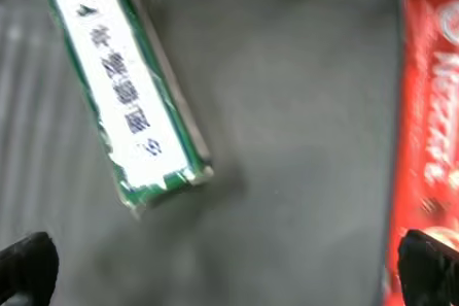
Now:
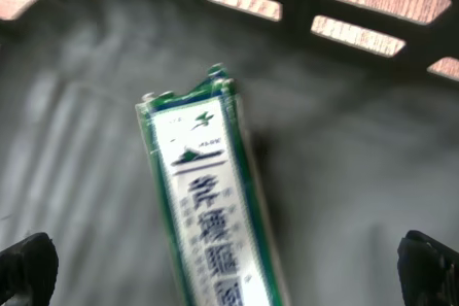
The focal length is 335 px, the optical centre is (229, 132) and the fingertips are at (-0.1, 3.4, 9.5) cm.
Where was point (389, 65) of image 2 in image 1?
out of view
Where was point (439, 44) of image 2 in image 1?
out of view
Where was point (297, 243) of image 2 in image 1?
[200, 87]
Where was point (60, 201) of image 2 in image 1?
[3, 109]
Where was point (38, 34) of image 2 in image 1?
out of view
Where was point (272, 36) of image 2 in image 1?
out of view
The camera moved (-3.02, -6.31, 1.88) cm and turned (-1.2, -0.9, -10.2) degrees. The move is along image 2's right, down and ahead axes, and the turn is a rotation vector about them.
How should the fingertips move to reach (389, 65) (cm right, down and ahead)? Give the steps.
In image 1: out of view, so can't triangulate
Depth ≈ 11.0 cm
Right of the camera = (x − centre x) × depth ÷ focal length = (389 − 229) × 11.0 ÷ 335 = 5.3 cm
Down from the camera = (y − centre y) × depth ÷ focal length = (65 − 132) × 11.0 ÷ 335 = -2.2 cm
Offset = (right, down, depth) − fingertips = (5.3, -2.2, 11.0) − (-0.1, 3.4, 9.5) = (5.4, -5.6, 1.5) cm
Would closing now pinch that exact spot? no
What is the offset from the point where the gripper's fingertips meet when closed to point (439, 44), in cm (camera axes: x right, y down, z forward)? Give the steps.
In image 1: out of view, so can't triangulate
Depth ≈ 8.5 cm
Right of the camera = (x − centre x) × depth ÷ focal length = (439 − 229) × 8.5 ÷ 335 = 5.3 cm
Down from the camera = (y − centre y) × depth ÷ focal length = (44 − 132) × 8.5 ÷ 335 = -2.2 cm
Offset = (right, down, depth) − fingertips = (5.3, -2.2, 8.5) − (-0.1, 3.4, 9.5) = (5.4, -5.6, -1.0) cm
Would closing now pinch that exact spot? no
